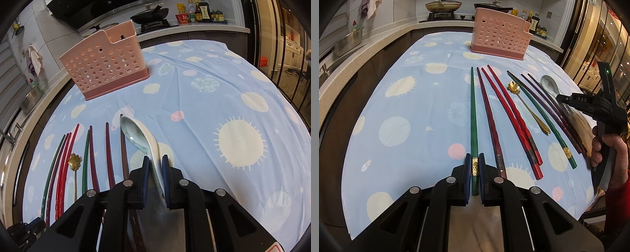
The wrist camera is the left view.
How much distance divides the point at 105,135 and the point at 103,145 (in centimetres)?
1.9

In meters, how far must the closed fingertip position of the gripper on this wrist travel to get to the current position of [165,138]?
0.031

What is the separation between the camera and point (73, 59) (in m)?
0.183

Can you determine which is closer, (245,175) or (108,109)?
(245,175)

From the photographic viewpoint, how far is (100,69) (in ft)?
0.713

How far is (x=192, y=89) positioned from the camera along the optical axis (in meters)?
0.186

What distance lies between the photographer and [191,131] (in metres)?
0.139

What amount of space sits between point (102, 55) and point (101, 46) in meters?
0.022

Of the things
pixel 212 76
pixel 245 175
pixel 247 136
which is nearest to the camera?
pixel 245 175

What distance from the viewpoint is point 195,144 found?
0.418ft

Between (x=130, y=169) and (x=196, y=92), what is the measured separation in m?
0.150

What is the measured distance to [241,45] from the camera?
562 millimetres

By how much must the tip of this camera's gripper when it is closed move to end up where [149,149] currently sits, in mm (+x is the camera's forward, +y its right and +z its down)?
(6, -9, -15)

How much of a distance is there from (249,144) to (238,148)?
15 mm

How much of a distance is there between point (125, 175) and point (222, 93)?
7.17 inches

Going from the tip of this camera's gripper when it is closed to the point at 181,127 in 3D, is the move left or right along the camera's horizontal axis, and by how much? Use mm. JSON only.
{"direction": "right", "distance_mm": 30}

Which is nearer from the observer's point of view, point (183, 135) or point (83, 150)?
point (183, 135)

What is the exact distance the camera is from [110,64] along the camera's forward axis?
21.1cm

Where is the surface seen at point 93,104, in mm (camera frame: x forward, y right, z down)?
(247, -145, -59)

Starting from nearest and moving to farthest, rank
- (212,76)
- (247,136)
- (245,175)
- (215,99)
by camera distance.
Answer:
(245,175), (247,136), (215,99), (212,76)

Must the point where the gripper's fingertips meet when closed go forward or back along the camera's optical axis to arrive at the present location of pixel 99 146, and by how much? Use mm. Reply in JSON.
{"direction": "forward", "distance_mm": 34}

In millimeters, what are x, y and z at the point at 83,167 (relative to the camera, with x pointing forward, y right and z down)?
(146, -106, 53)

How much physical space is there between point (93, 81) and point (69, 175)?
0.681 feet

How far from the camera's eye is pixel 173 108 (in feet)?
0.559

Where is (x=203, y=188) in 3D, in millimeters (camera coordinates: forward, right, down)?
(97, 44, 55)

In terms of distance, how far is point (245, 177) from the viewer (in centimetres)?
8.8

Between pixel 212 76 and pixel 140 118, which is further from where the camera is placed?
pixel 212 76
